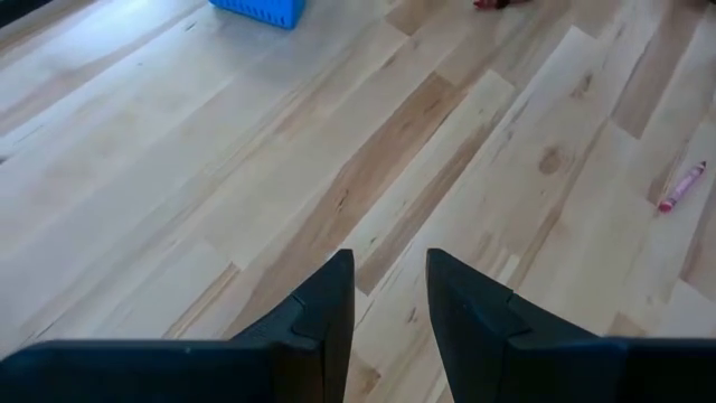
Would you say pixel <64, 71> or pixel <690, 180> is farther from the camera?
In this photo, of pixel <64, 71> and pixel <690, 180>, the more distant one is pixel <690, 180>.
Would you say pixel <29, 123> or pixel <116, 24> is farther from the camera?
In this photo, of pixel <29, 123> and pixel <116, 24>, the more distant one is pixel <116, 24>.
Would you say pixel <309, 49> or pixel <378, 263> is farther from the camera?
In this photo, of pixel <309, 49> and pixel <378, 263>, the more distant one is pixel <309, 49>.
Say the depth of pixel <585, 239>.
In this image, the depth of pixel <585, 239> is roughly 34.0 centimetres.
